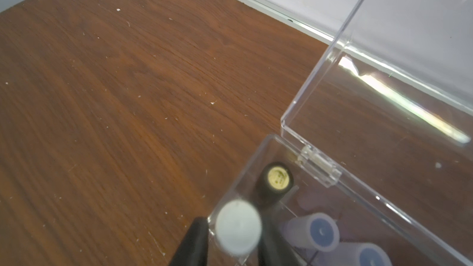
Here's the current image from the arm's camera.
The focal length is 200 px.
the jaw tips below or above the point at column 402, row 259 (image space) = above
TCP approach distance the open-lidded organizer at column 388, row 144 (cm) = 12.5
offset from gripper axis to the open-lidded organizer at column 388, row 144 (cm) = 18.3 right / 4.2 down
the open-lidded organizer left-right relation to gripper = right
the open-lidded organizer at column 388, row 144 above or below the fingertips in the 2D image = above
